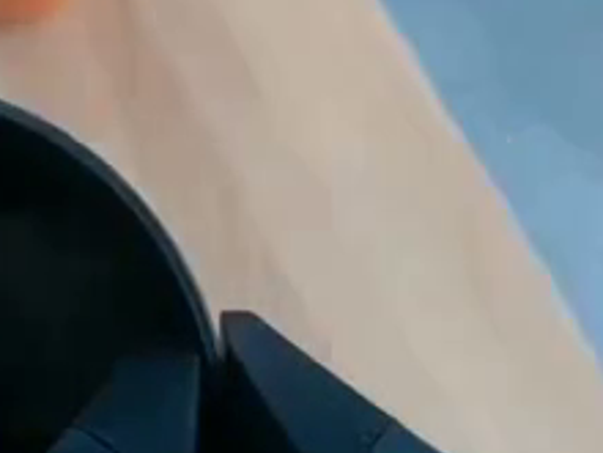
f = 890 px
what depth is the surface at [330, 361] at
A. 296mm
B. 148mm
A
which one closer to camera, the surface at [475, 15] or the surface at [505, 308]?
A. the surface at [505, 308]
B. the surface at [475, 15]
A
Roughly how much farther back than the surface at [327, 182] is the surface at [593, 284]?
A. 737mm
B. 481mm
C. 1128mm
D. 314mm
C
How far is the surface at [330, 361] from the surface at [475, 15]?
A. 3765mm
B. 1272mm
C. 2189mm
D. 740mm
B
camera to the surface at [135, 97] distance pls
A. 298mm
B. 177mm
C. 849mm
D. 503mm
A
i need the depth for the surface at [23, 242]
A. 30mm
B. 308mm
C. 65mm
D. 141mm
D
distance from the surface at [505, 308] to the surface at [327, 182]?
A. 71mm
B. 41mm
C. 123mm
A
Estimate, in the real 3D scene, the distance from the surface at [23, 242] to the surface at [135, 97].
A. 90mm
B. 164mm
B
